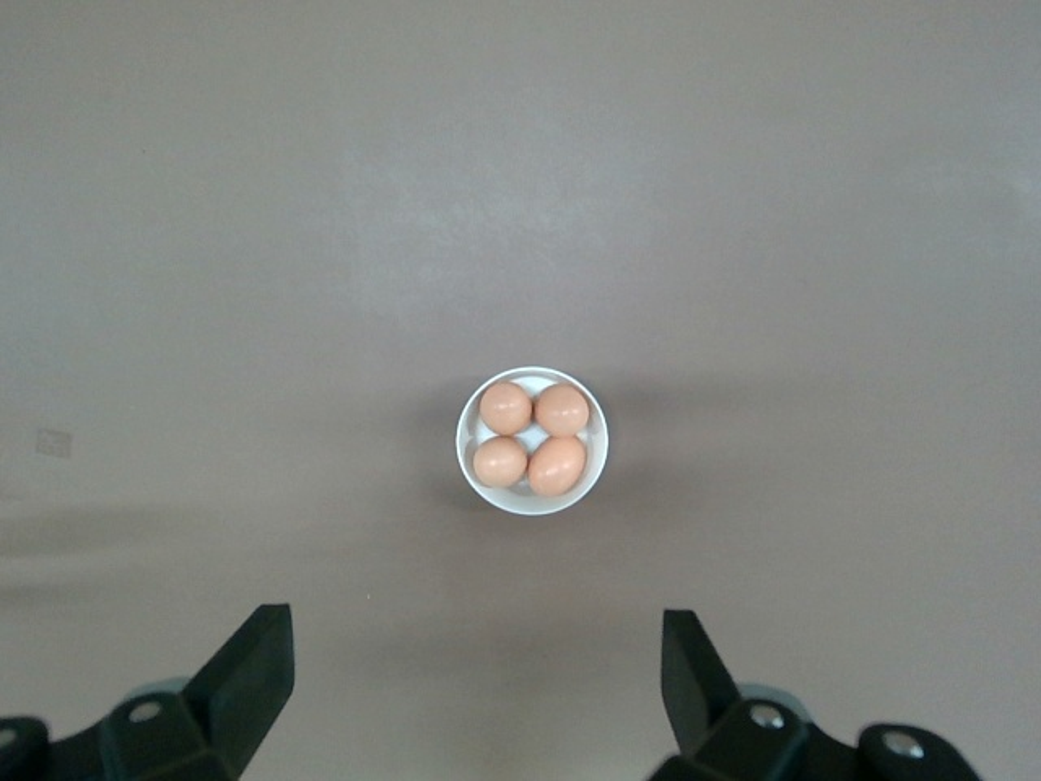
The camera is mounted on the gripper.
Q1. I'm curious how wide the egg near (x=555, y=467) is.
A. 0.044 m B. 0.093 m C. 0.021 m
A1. A

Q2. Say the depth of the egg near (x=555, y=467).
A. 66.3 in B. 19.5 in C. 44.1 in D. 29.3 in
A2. B

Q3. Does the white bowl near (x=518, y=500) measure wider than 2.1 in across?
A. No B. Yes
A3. B

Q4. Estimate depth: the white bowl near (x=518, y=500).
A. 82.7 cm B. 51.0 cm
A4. B

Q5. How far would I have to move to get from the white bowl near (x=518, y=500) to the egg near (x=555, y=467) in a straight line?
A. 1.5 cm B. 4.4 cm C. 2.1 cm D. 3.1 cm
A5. B

